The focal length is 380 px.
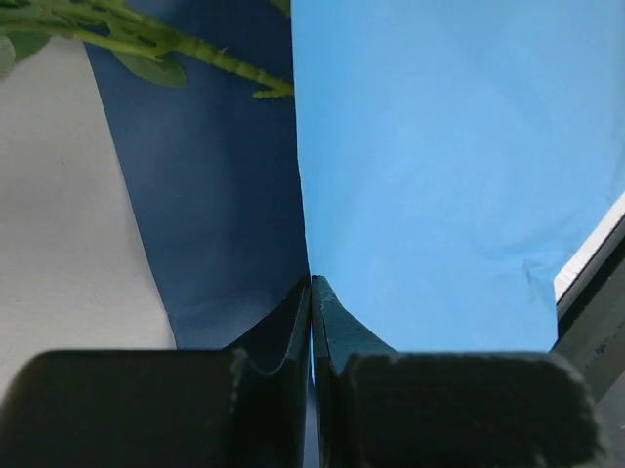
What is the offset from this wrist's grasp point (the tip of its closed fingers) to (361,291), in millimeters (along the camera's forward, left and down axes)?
(74, -29, 13)

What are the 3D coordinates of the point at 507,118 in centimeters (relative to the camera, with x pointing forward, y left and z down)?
(21.7, -11.0, -7.0)

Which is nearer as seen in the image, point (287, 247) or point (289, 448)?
point (289, 448)

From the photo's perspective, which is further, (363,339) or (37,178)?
(37,178)

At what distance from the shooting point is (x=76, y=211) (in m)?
0.166

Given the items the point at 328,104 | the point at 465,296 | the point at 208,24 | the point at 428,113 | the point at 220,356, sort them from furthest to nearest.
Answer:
the point at 465,296
the point at 428,113
the point at 328,104
the point at 208,24
the point at 220,356

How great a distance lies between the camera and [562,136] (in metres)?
0.239

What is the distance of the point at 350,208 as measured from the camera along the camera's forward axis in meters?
0.199

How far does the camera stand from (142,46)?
0.141m

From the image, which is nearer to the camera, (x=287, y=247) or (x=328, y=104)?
(x=328, y=104)

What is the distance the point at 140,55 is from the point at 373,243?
141mm

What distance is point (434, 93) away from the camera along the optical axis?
0.634 feet

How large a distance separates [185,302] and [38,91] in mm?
111

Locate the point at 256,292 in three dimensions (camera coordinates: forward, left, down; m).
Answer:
(0.211, 0.032, 0.029)

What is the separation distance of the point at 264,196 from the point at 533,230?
189mm

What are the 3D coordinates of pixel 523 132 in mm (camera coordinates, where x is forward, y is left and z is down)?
(226, -124, -64)

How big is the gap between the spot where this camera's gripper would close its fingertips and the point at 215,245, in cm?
6.6

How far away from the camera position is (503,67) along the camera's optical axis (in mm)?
202

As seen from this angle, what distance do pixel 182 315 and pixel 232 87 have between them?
4.59 inches

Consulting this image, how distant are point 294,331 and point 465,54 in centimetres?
17.3

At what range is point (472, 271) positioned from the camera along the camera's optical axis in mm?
252

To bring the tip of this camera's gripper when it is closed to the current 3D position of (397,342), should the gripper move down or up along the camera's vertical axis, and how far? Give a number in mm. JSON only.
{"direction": "down", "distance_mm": 50}

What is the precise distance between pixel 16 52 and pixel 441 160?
0.192m

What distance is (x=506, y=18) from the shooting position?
19.1 centimetres

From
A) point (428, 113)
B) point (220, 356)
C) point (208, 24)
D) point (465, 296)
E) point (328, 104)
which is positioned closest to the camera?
point (220, 356)

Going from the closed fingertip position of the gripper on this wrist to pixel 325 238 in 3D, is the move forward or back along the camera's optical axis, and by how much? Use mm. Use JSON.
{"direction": "forward", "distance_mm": 47}

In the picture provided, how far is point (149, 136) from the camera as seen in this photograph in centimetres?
16.5
